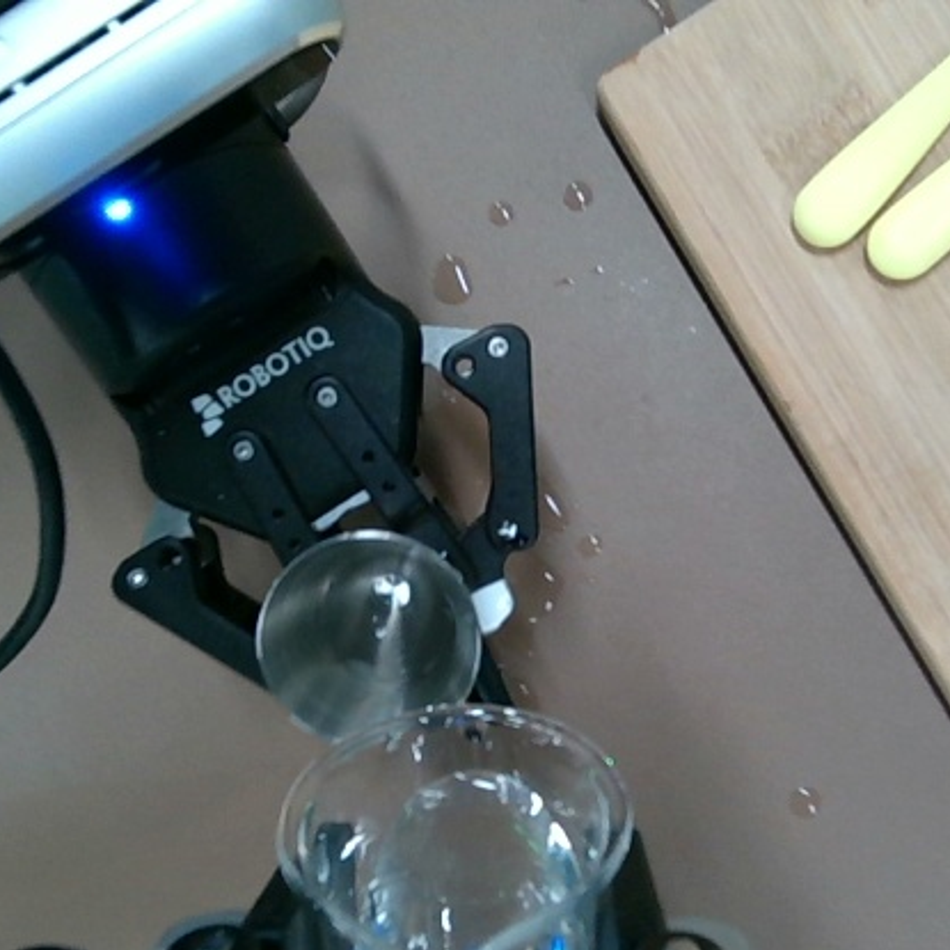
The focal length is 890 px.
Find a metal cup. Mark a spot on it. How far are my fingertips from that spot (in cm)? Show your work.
Where the fingertips would meet: at (476, 875), depth ≈ 16.4 cm
Metal cup: at (369, 639), depth ≈ 17.7 cm
Ahead = object depth - fingertip depth = 17.7 - 16.4 = 1.3 cm
Right of the fingertips ≈ -2.2 cm
Down from the fingertips ≈ -4.2 cm
Straight-line distance = sqrt(ahead^2 + right^2 + down^2) = sqrt(1.3^2 + (-2.2)^2 + (-4.2)^2) = 4.9 cm
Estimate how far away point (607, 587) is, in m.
0.313
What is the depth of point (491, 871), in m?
0.136
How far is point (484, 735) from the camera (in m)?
0.158
